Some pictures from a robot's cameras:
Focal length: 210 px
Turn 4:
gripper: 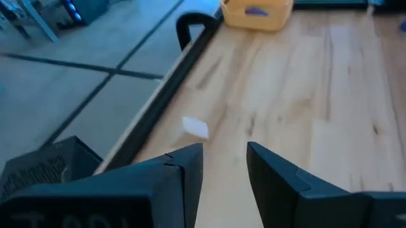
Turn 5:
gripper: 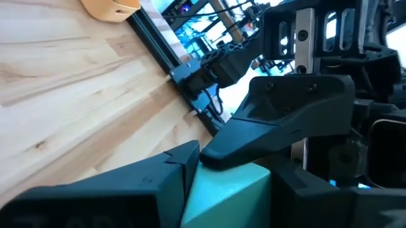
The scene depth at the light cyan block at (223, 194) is 0.07 m.
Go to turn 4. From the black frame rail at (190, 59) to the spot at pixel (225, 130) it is 0.19 m.
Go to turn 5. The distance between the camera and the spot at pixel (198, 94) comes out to 0.52 m.
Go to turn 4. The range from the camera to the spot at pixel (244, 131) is 0.30 m.
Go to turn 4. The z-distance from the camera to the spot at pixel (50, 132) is 1.60 m.
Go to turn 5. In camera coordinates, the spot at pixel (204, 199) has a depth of 0.07 m.
